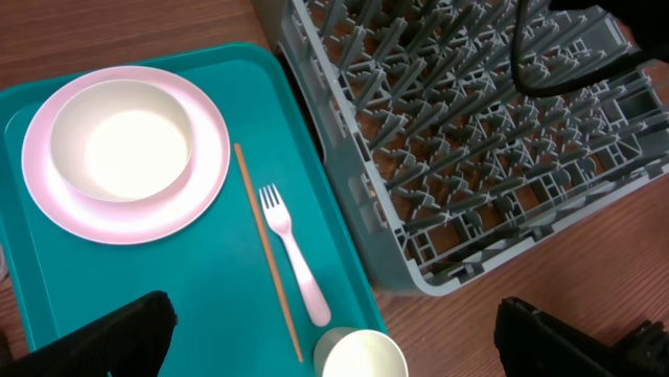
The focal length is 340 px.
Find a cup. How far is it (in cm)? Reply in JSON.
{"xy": [356, 352], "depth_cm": 28.5}
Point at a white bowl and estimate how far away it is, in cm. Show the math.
Pixel: (121, 132)
Endpoints: (121, 80), (121, 201)
Size in the image = 201 - 80 = 121 px
Physical size ≈ 11.8 cm
Depth = focal length × physical size / size in the image = 340 × 11.8 / 121 = 33.2 cm
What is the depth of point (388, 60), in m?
0.442
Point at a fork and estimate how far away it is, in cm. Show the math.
Pixel: (277, 216)
Endpoints: (264, 186), (324, 325)
Size in the image = √((324 - 264)² + (325 - 186)²) = 151 px
Physical size ≈ 16.2 cm
Depth = focal length × physical size / size in the image = 340 × 16.2 / 151 = 36.5 cm
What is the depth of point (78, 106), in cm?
31.2
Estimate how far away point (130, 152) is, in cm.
34.9
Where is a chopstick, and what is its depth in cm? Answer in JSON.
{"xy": [237, 147], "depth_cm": 37.8}
